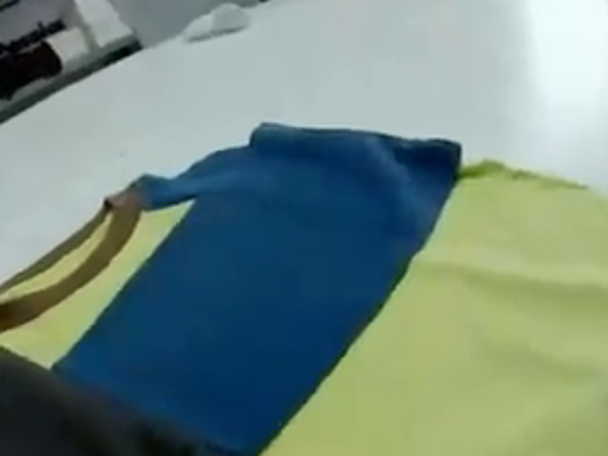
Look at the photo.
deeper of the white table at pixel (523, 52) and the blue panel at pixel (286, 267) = The white table.
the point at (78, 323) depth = 18.5 centimetres.
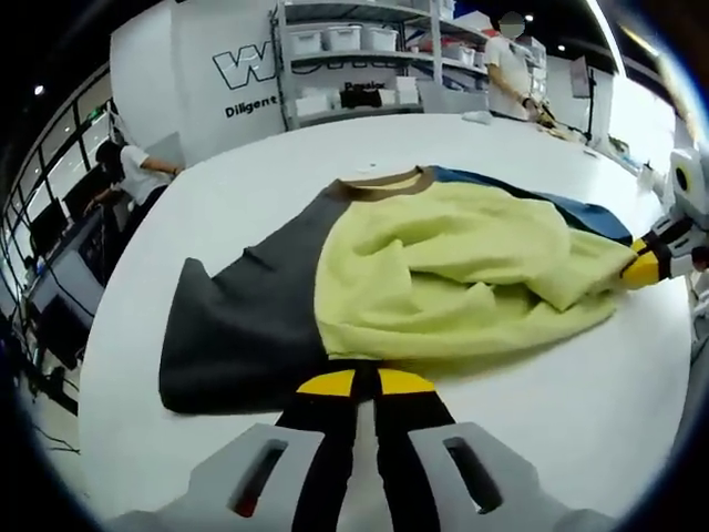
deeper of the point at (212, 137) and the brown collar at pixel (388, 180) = The point at (212, 137).
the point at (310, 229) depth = 22.1 centimetres.
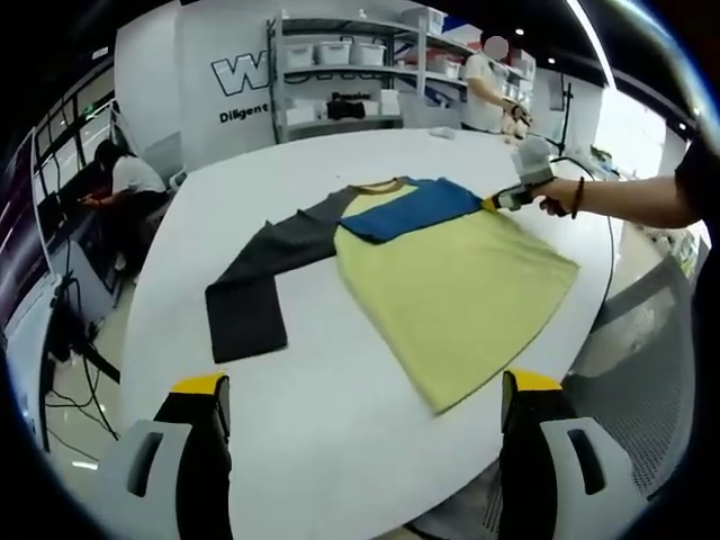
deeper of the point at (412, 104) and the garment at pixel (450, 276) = The point at (412, 104).
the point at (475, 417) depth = 16.4 centimetres.
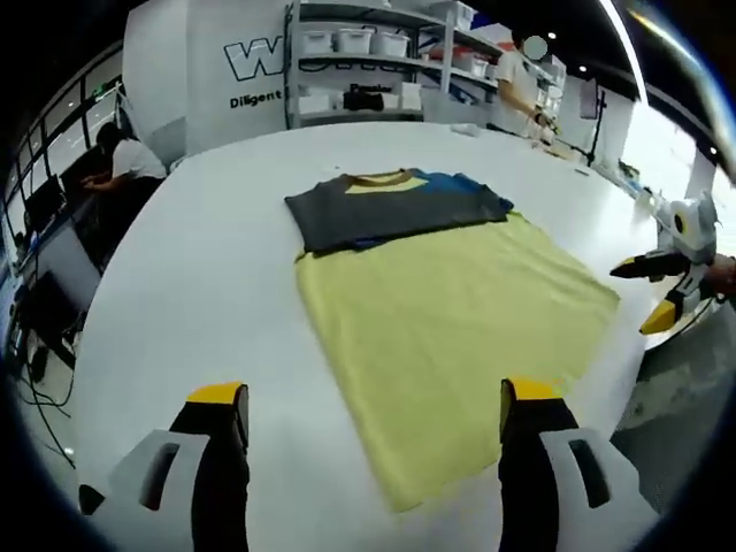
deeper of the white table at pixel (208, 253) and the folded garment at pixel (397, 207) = The folded garment.
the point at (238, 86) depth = 153.5 centimetres.
